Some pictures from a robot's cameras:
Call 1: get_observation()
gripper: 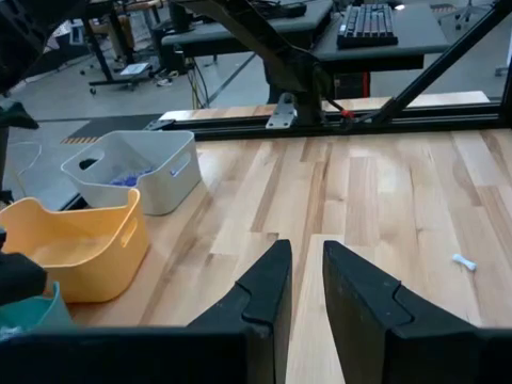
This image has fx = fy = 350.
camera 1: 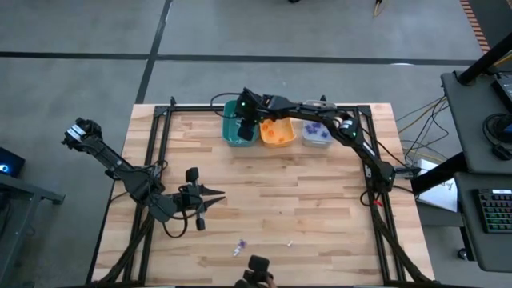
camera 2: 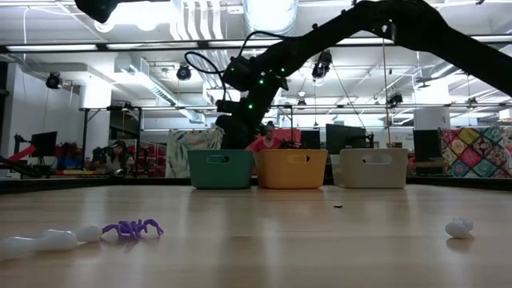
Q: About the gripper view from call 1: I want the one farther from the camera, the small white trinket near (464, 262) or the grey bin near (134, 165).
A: grey bin
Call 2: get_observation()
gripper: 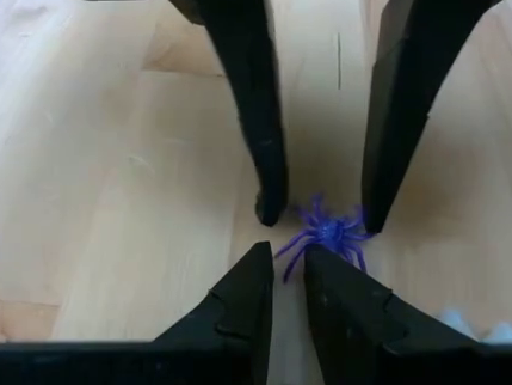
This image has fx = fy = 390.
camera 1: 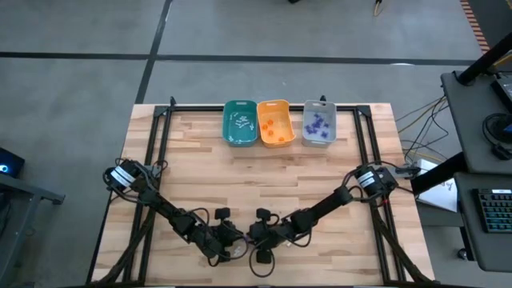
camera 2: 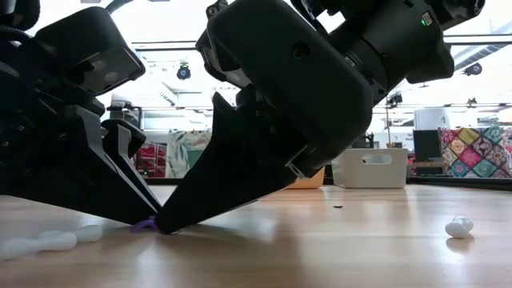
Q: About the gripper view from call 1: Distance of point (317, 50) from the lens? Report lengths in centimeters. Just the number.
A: 93.0
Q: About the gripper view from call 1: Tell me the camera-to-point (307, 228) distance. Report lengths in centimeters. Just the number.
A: 46.5
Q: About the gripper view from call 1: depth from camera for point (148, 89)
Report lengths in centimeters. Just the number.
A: 414.8
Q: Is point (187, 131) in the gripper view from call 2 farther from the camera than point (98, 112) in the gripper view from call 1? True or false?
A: false
